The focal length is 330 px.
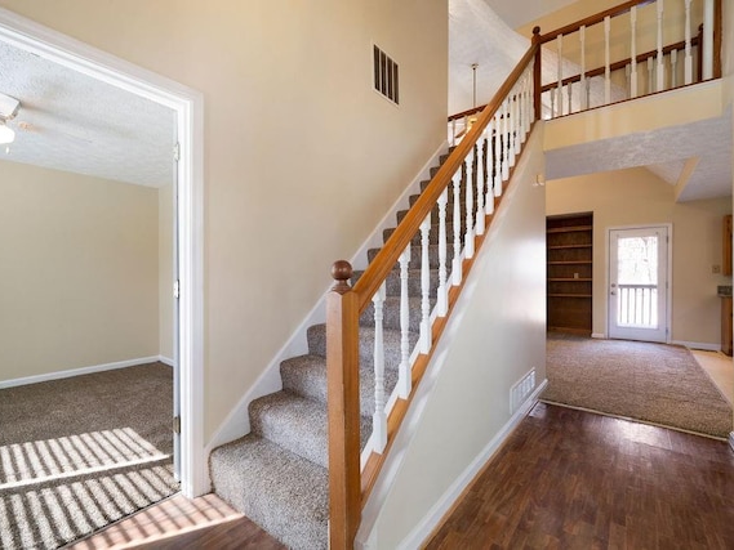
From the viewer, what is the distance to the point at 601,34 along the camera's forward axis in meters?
3.86

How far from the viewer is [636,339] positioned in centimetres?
558

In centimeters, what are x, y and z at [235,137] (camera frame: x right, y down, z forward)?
(-74, -77, 184)

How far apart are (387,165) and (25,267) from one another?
395 centimetres

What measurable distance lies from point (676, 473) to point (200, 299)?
280 centimetres

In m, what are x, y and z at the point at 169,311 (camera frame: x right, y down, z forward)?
(-2.60, 0.48, 4.33)

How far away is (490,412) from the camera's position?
2.01 metres

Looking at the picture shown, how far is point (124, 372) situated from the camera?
387 centimetres

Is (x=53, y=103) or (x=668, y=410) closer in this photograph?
(x=53, y=103)

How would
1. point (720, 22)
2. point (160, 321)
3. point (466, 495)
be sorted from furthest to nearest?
point (160, 321) > point (720, 22) > point (466, 495)

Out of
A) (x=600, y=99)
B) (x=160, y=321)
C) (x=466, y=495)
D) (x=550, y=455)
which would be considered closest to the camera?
(x=466, y=495)

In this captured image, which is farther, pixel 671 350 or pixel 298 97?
pixel 671 350

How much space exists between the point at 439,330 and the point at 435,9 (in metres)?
3.70

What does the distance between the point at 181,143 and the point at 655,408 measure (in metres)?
3.93

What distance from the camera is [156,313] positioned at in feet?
14.7

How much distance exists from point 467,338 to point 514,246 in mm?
923

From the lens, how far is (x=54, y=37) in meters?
1.23

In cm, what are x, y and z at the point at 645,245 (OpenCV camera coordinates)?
(464, -50, 552)

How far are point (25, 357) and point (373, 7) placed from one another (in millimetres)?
4897

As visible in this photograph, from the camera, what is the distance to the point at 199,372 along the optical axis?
1.66 metres

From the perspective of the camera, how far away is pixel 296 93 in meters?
2.18

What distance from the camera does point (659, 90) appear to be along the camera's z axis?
2600 mm

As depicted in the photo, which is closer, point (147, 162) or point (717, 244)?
point (147, 162)
